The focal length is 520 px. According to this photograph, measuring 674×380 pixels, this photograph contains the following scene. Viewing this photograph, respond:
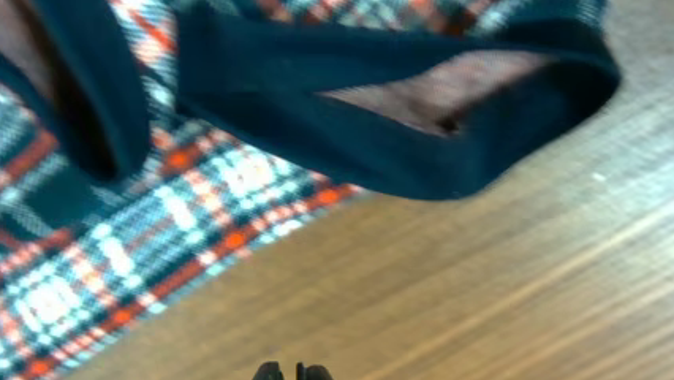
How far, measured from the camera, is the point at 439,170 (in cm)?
17.7

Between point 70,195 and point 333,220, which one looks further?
point 333,220

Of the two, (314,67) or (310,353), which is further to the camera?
(310,353)

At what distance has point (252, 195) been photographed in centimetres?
18.3

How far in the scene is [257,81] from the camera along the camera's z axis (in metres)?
0.162

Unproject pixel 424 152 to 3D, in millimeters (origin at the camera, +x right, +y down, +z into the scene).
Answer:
(29, -12, 175)

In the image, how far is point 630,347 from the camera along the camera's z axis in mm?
225

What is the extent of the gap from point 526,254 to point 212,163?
0.415 ft

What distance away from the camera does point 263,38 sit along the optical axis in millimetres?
159

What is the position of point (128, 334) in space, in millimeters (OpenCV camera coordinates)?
(-85, 59, 202)

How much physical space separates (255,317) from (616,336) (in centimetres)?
15.2

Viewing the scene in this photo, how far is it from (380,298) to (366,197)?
4.3 centimetres

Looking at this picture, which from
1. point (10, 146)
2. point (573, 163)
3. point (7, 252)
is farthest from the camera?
point (573, 163)

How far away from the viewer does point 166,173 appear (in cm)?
17.5

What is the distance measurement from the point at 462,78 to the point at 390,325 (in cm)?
10.1

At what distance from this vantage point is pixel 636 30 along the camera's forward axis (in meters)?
0.187

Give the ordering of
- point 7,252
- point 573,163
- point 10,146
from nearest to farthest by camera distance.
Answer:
1. point 10,146
2. point 7,252
3. point 573,163

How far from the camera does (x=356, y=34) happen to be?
0.163 meters

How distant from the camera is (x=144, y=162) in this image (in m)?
0.156

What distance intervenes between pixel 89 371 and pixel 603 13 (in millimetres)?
237

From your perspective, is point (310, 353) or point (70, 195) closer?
point (70, 195)

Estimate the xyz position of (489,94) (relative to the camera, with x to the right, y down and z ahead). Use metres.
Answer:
(0.053, -0.033, 0.184)

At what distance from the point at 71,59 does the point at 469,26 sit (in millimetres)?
123
